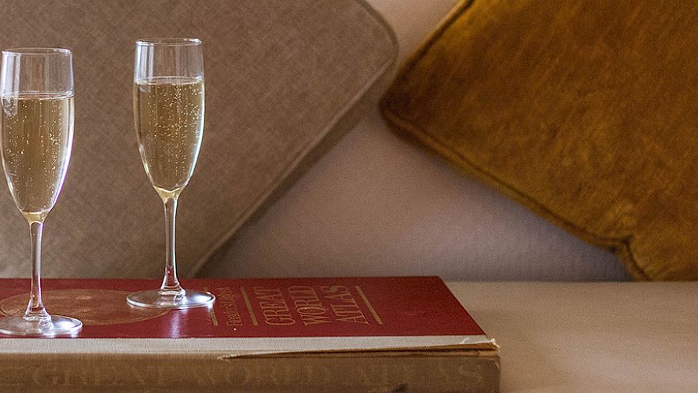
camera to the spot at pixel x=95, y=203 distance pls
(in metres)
1.9 m
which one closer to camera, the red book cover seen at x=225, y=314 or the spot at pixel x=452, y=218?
the red book cover seen at x=225, y=314
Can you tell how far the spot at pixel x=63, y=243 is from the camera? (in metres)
1.9 m
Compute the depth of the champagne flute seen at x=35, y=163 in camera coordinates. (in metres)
1.6 m
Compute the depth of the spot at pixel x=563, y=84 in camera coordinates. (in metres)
2.0 m
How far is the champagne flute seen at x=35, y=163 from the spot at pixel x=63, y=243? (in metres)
0.4 m
